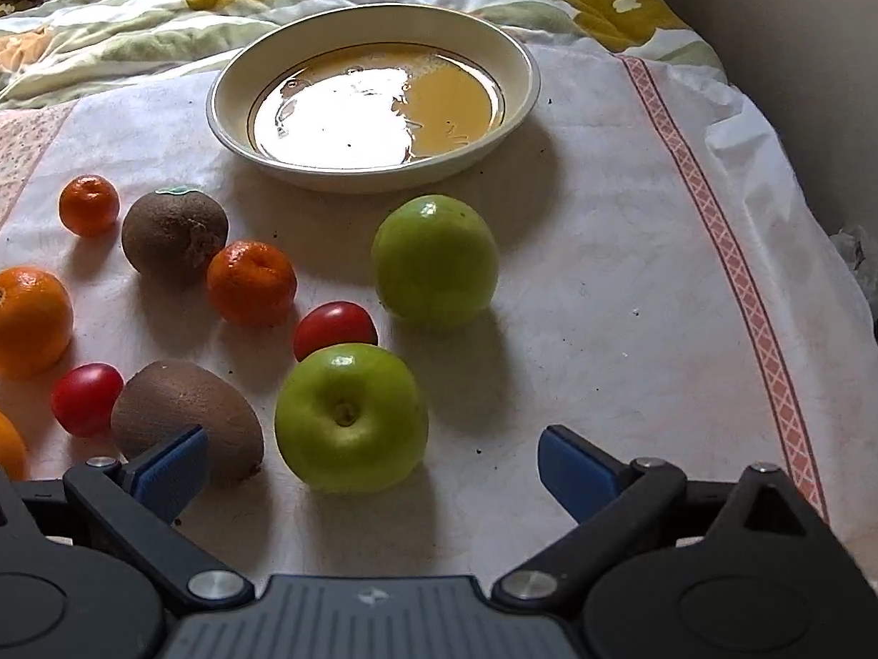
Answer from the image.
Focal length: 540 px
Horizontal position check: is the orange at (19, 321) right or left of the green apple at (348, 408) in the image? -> left
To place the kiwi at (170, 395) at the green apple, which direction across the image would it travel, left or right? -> right
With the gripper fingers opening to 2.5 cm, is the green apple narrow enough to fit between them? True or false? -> false
